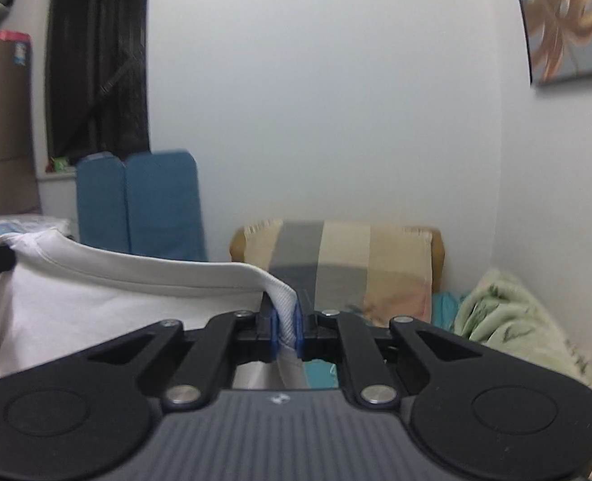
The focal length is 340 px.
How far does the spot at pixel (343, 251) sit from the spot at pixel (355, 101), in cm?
Roughly 59.4 centimetres.
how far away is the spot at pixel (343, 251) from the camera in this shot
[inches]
Roughly 45.8 inches.
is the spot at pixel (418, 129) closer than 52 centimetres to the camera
No.
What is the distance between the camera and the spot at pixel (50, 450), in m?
Roughly 0.035 metres.
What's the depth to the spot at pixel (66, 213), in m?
Roughly 1.596 metres.
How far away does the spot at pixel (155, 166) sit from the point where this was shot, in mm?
Roughly 1391 millimetres.
